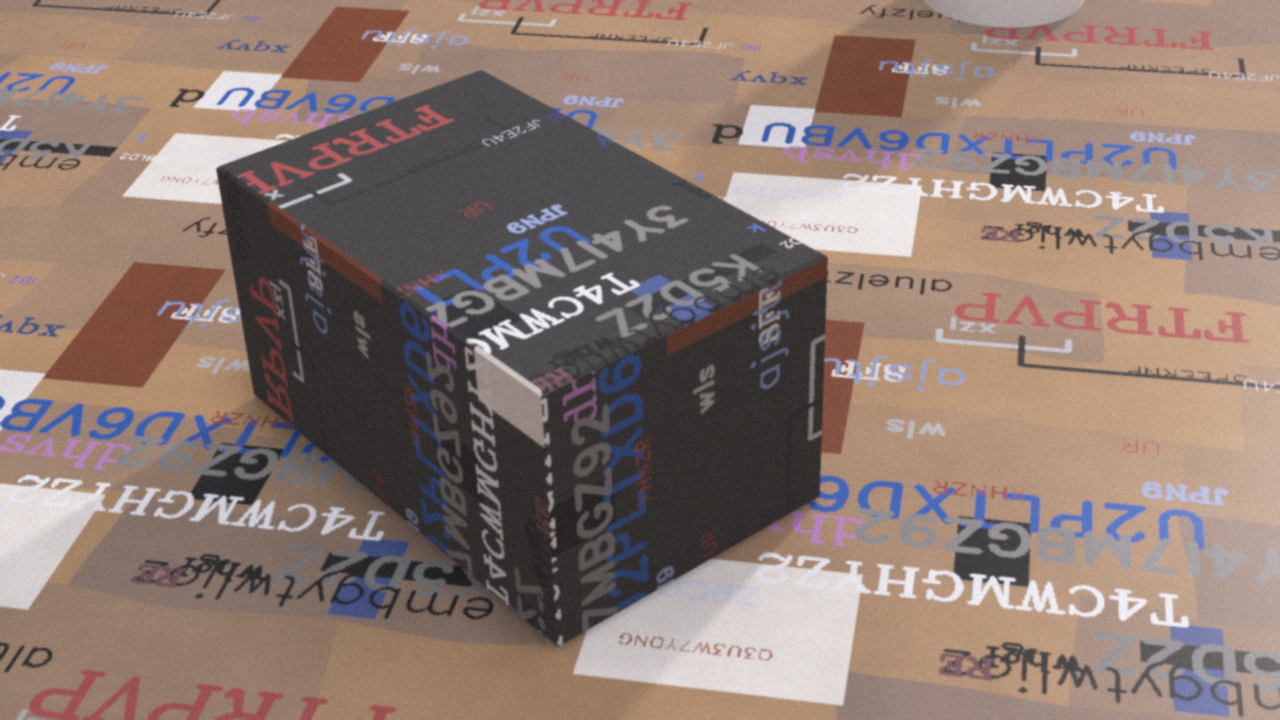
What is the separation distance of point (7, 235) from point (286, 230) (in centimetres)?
17.0

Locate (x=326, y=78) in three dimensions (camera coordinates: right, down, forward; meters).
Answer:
(-0.109, -0.097, 0.665)

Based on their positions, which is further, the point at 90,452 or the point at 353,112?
the point at 353,112

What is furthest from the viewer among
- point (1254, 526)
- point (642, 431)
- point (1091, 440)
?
point (1091, 440)

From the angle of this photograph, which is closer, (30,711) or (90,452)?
(30,711)

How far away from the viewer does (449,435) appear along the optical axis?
42.4 centimetres

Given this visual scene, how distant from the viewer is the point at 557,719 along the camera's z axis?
40.5 centimetres

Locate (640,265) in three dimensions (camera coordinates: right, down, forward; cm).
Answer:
(0.0, -2.1, 42.4)

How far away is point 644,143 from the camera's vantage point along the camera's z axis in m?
0.619

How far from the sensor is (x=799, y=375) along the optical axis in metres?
0.438

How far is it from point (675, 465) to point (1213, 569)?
127mm

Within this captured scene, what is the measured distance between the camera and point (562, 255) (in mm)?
428

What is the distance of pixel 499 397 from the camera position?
39.8 cm

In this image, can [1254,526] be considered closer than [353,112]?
Yes

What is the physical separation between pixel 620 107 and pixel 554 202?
0.653 ft

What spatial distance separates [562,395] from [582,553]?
4.3 centimetres

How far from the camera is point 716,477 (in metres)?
0.434

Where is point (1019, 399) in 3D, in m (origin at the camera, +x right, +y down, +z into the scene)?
(0.098, 0.010, 0.497)

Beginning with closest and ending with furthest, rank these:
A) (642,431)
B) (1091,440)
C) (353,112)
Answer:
(642,431), (1091,440), (353,112)

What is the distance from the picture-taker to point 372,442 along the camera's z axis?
1.502 ft

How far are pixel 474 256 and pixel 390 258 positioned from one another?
1.9 centimetres

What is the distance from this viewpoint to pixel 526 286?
0.418 m

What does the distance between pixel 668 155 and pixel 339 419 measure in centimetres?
18.4
